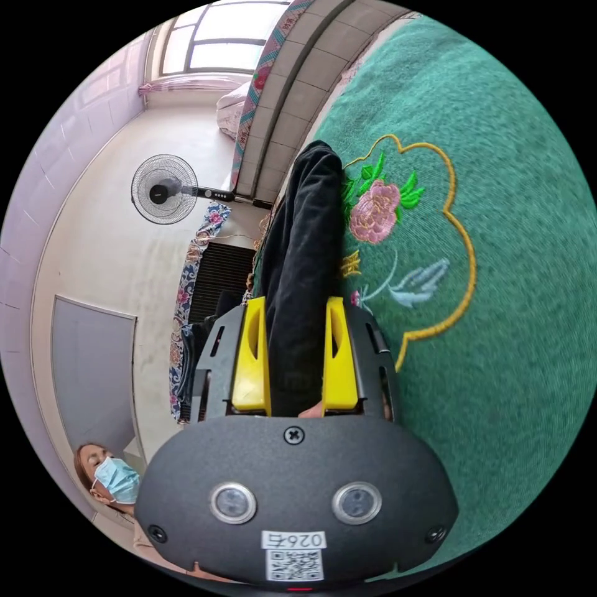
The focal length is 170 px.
Of the spot at pixel <270, 170> and the spot at pixel <210, 222>, the camera is farther from the spot at pixel <210, 222>.
The range from the camera to the spot at pixel <185, 235> is 2.45 metres.
Looking through the camera, the spot at pixel <177, 190> is about 1.62 metres away.
Of the spot at pixel <414, 236> and the spot at pixel <146, 300>, the shallower in depth is the spot at pixel <414, 236>.
